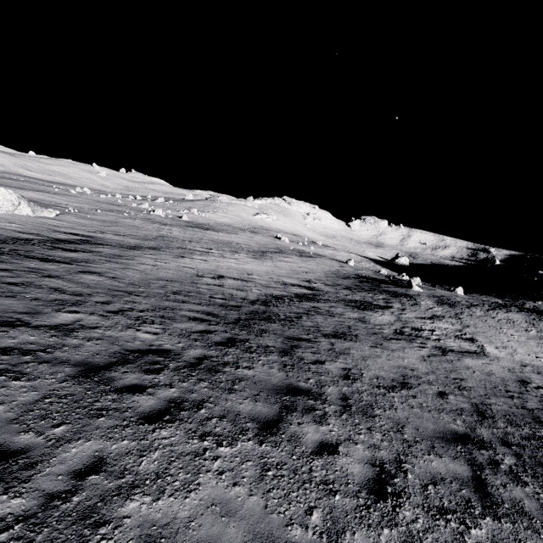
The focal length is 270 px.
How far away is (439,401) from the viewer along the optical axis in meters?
8.45

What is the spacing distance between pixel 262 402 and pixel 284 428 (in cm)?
89

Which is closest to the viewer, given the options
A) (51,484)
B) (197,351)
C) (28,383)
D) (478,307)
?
(51,484)

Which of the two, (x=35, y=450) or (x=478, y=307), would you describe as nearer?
(x=35, y=450)

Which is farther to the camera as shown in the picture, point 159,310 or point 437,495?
point 159,310

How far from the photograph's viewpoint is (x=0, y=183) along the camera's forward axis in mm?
44562

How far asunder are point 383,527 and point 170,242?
97.4 feet

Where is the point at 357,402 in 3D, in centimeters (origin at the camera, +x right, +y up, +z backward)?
(232, -352, -730)

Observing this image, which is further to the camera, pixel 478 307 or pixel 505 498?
pixel 478 307

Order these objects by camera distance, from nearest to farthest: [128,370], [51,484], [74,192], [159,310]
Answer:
[51,484], [128,370], [159,310], [74,192]

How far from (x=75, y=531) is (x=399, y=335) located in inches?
627

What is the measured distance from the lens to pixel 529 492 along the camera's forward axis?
5.34 metres

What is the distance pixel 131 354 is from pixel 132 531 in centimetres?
461

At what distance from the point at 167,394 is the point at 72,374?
6.72ft

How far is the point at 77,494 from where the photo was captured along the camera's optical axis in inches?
134

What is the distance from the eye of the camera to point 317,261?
1677 inches

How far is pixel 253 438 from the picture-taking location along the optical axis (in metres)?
5.09

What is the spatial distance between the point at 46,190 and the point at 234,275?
53.6m

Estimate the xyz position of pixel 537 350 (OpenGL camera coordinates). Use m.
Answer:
(17.27, -5.15, -17.62)

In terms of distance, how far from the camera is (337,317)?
16.2 meters

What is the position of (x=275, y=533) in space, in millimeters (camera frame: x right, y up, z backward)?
(49, -3378, -3504)

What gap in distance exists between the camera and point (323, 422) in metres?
6.05

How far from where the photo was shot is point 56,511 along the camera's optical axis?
3176mm
